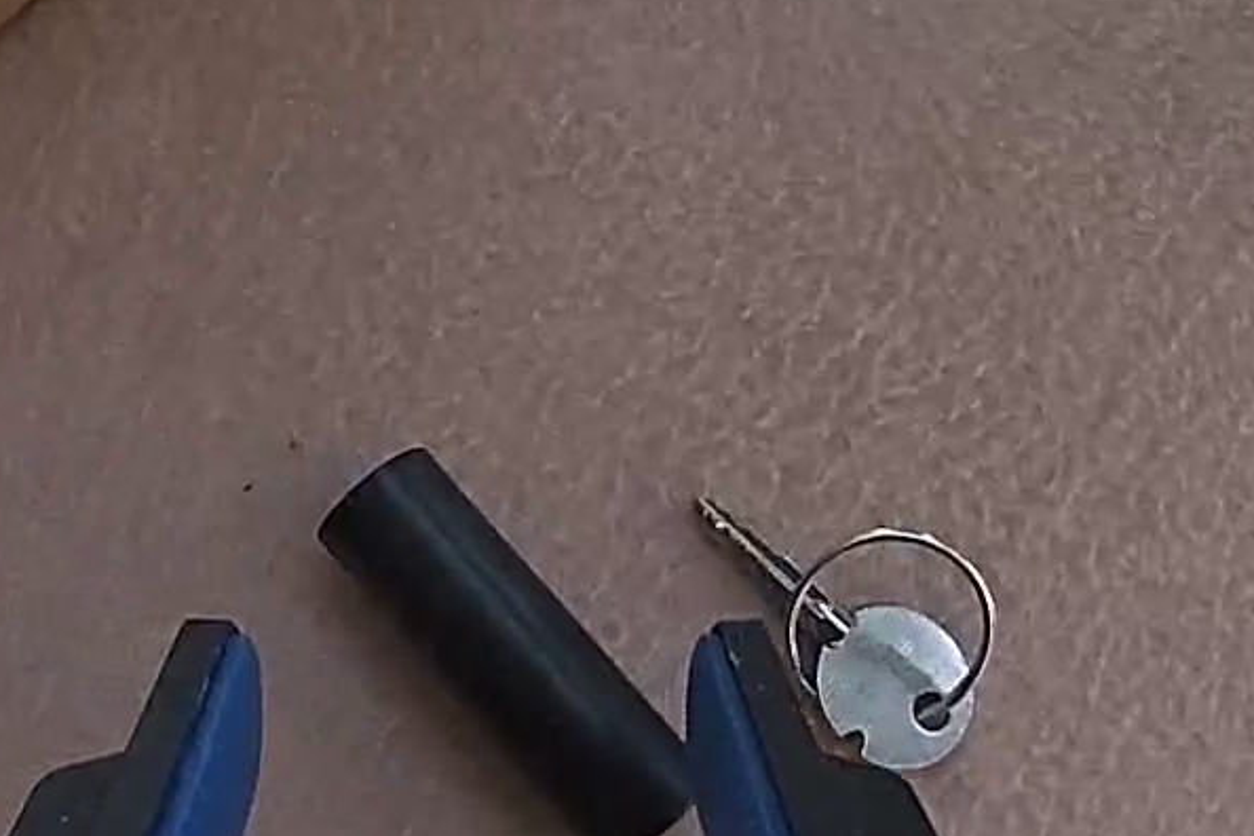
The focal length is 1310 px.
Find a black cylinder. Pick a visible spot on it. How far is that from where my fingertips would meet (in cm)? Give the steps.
Where the fingertips would meet: pixel (479, 682), depth ~ 12.9 cm
Black cylinder: pixel (503, 640), depth ~ 14.1 cm
Forward = object depth - fingertip depth = 14.1 - 12.9 = 1.2 cm
Right of the fingertips ~ 0.3 cm
Down from the fingertips ~ -0.1 cm
Total distance = sqrt(forward**2 + right**2 + down**2) = sqrt(1.2**2 + 0.3**2 + (-0.1)**2) = 1.2 cm
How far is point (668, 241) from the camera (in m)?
0.170
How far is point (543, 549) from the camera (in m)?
0.156
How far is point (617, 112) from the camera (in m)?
0.178
